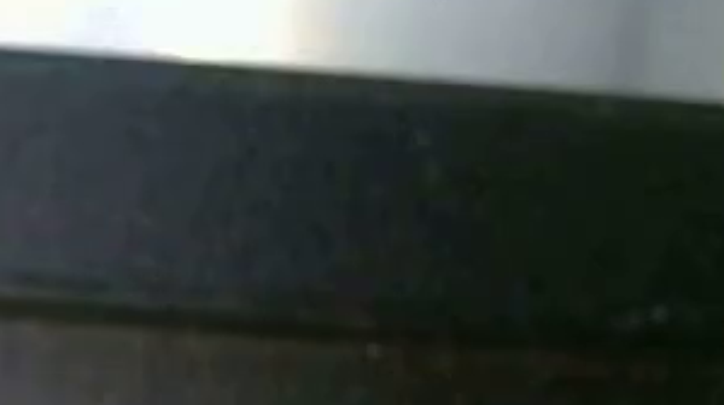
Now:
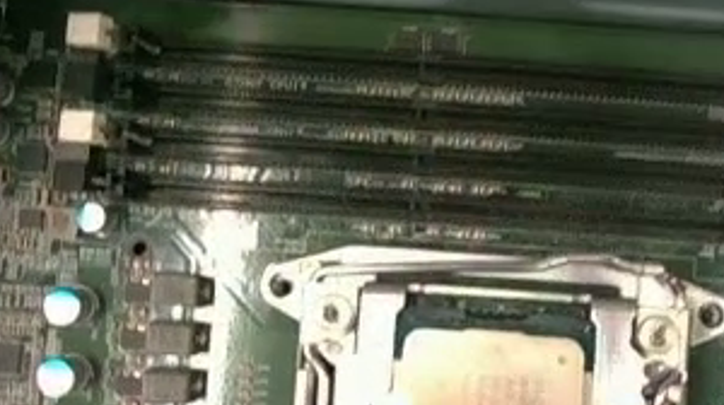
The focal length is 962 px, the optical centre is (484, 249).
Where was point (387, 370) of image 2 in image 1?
out of view
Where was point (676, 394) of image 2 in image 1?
out of view
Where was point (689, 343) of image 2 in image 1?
out of view
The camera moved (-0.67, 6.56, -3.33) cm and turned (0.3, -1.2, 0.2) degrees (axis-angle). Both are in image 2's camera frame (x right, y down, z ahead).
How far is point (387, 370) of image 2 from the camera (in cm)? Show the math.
In image 1: out of view, so can't triangulate
Depth by eye ≈ 20.2 cm
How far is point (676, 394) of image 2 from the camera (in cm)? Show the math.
In image 1: out of view, so can't triangulate
Depth by eye ≈ 20.4 cm
